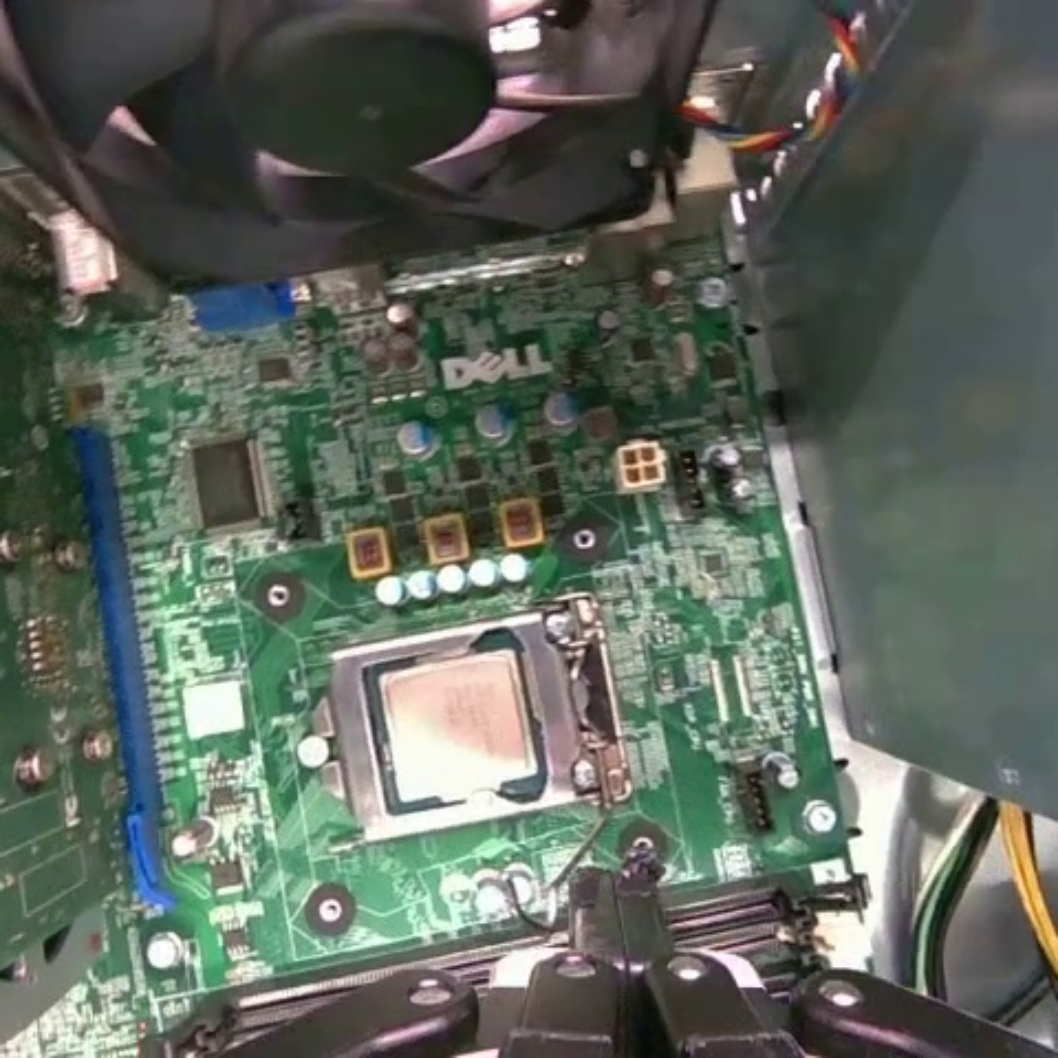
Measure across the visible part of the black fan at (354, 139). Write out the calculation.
Physical size ≈ 9.7 cm
Endpoints: (9, 139), (666, 139)
Apparent size = 666 − 9 = 657 px
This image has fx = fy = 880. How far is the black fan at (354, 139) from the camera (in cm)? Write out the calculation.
Depth = focal length × physical size / apparent size = 880 × 9.7 / 657 = 13.0 cm
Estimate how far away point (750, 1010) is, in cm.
9.5
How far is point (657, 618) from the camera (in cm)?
21.4
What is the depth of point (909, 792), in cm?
22.2
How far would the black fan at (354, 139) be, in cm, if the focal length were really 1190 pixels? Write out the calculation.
Depth = focal length × physical size / apparent size = 1190 × 9.7 / 657 = 17.6 cm
